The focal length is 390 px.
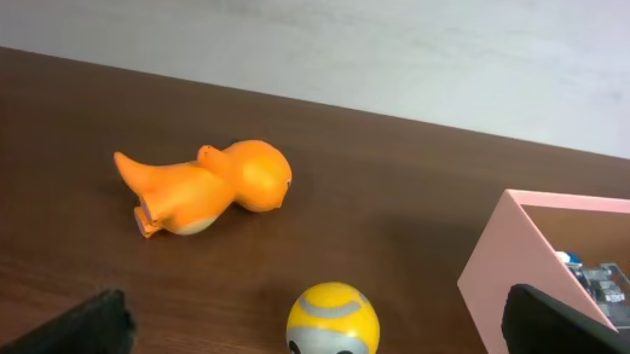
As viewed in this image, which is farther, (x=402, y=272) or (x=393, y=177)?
(x=393, y=177)

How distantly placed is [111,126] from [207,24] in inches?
8.48

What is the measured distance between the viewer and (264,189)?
347mm

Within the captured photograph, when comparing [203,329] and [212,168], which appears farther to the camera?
[212,168]

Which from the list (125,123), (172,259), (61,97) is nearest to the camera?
(172,259)

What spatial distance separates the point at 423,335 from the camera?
0.29 meters

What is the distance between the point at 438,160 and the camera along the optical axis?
0.53 metres

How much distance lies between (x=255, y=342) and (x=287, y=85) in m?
0.44

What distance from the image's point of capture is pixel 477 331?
300 millimetres

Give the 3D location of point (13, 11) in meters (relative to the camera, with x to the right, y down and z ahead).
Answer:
(-0.465, -0.256, 0.604)

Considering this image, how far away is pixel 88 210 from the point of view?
0.35 metres

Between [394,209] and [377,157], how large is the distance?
107 millimetres

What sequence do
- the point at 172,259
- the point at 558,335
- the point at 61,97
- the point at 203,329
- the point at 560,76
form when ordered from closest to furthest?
the point at 558,335
the point at 203,329
the point at 172,259
the point at 61,97
the point at 560,76

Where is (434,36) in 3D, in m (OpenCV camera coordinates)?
(0.173, -0.202, 0.557)

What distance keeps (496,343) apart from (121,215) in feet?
1.05

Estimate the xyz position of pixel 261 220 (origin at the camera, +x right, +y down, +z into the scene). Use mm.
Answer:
(-50, 41, 371)

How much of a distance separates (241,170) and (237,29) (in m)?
0.33

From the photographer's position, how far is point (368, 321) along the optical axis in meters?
0.24

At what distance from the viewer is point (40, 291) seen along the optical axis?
10.83 inches

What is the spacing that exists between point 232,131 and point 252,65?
0.493 ft

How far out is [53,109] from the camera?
1.606ft

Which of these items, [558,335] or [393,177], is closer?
[558,335]

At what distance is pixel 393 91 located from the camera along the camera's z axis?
0.61 metres
